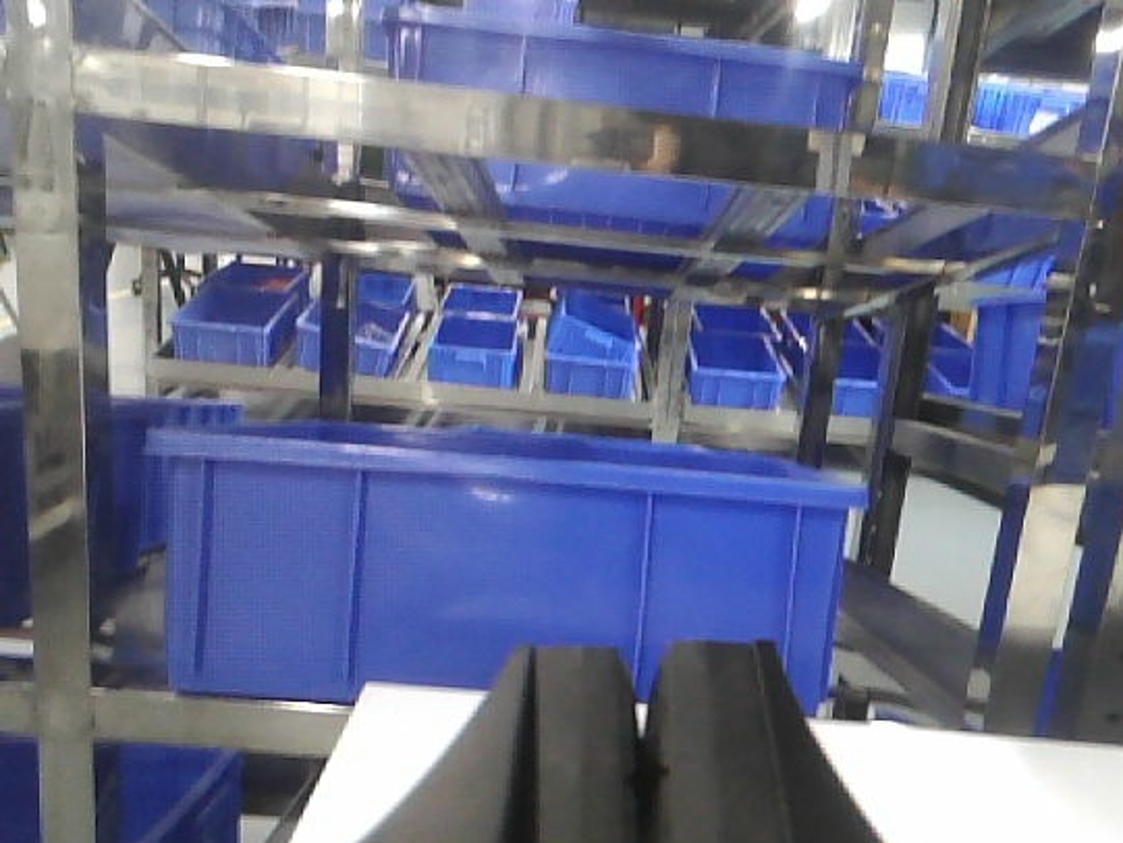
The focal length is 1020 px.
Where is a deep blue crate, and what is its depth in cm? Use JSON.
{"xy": [625, 545], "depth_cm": 66.8}
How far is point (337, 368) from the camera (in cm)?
131.0
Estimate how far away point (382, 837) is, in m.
0.079
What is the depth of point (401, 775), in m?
0.514
